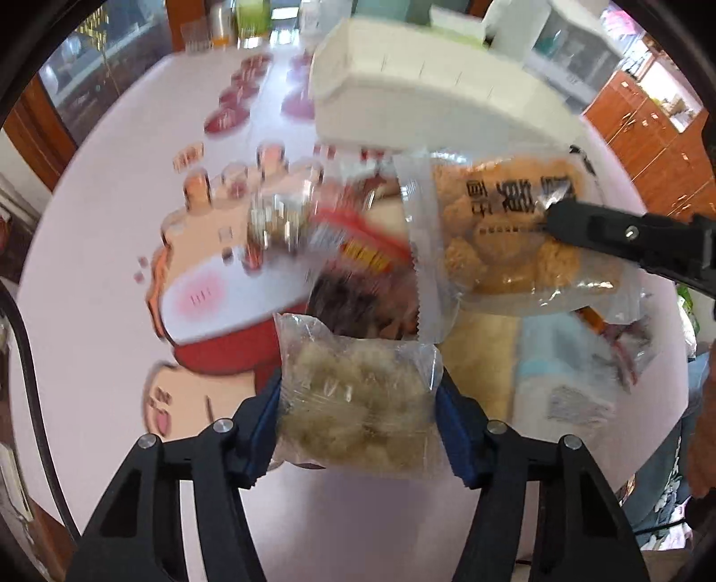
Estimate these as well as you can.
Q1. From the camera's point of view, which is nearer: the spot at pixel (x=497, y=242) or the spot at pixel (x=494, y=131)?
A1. The spot at pixel (x=497, y=242)

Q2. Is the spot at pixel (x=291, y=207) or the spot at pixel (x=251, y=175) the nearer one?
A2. The spot at pixel (x=291, y=207)

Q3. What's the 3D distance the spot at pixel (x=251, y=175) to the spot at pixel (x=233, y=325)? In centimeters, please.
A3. 12.5 cm

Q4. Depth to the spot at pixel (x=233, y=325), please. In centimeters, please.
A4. 15.9 cm

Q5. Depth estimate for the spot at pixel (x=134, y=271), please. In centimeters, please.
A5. 16.1 cm

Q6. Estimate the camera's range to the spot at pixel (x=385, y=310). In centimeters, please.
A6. 14.4 cm

